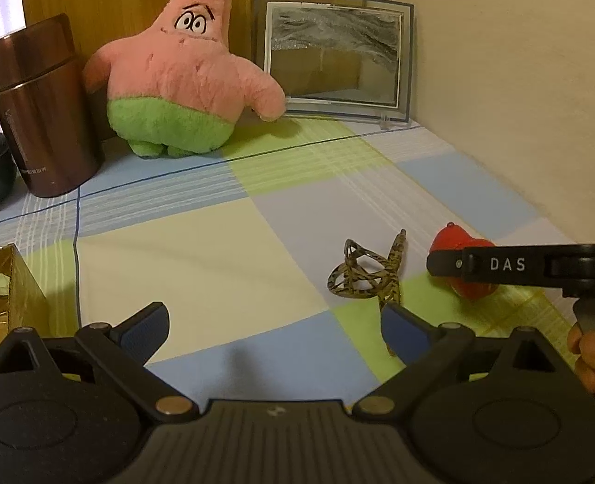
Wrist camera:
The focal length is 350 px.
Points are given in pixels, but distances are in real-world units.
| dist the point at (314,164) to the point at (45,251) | 29.4 cm |
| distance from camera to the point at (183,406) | 6.1 cm |
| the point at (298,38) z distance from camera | 40.5 cm |
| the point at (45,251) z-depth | 26.2 cm |
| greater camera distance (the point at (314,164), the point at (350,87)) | the point at (350,87) |
